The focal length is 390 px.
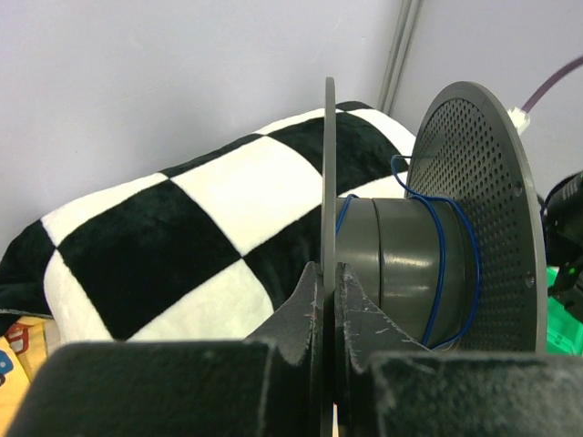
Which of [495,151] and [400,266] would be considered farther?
[400,266]

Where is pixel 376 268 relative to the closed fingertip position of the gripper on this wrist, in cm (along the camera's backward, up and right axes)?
(-1.9, -0.2, 2.2)

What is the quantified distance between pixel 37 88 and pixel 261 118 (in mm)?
348

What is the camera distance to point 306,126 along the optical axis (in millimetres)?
599

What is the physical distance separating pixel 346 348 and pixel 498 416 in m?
0.045

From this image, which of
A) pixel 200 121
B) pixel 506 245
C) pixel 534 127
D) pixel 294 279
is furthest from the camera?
pixel 534 127

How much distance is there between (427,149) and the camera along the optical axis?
0.213m

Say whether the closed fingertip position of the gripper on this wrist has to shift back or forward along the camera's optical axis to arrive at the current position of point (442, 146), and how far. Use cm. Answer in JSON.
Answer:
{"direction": "forward", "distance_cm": 4.2}

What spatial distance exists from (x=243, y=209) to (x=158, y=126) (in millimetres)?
224

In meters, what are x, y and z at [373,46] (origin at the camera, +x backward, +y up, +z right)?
(-0.804, 0.358, 0.170)

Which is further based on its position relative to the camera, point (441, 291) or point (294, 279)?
point (294, 279)

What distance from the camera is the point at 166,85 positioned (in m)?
0.570

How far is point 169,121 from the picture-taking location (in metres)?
0.610

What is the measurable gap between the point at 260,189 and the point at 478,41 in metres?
0.536

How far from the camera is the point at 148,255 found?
0.446m

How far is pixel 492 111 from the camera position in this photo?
0.142 metres

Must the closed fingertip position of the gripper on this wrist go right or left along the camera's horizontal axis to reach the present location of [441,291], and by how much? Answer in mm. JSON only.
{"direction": "right", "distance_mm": 50}

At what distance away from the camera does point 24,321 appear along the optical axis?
1.870 feet

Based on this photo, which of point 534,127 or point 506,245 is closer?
point 506,245

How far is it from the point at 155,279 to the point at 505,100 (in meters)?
0.690

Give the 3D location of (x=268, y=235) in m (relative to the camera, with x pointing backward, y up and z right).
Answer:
(-0.467, -0.020, -0.026)

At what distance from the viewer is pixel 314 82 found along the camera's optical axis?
29.93 inches

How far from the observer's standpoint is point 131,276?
43.5cm

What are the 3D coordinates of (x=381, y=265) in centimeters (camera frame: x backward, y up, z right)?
(-16.8, -2.0, 3.9)

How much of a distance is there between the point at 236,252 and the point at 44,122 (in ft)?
0.929

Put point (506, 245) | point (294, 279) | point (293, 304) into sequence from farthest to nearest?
point (294, 279) > point (506, 245) > point (293, 304)

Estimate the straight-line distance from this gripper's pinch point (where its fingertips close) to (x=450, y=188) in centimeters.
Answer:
7.6
